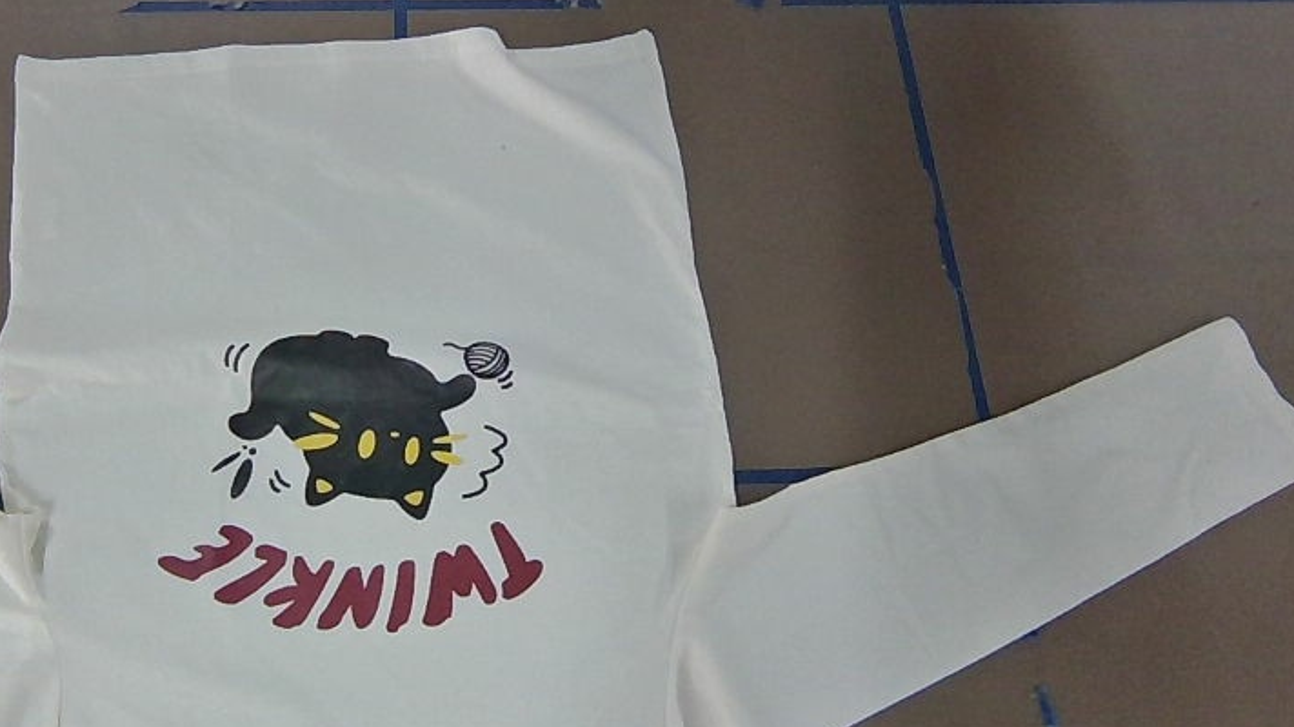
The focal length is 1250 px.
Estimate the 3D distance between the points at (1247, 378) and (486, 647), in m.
0.57
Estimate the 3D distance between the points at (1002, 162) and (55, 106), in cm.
71.9
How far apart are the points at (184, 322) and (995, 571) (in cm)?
56.9
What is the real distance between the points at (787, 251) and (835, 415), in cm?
12.9
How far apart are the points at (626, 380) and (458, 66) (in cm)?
28.2
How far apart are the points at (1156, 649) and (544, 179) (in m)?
0.52
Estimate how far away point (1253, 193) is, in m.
0.96
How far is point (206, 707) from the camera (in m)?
0.77
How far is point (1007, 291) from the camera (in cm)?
91.9
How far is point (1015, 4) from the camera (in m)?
1.03
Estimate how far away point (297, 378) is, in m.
0.85
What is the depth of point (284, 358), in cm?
84.9
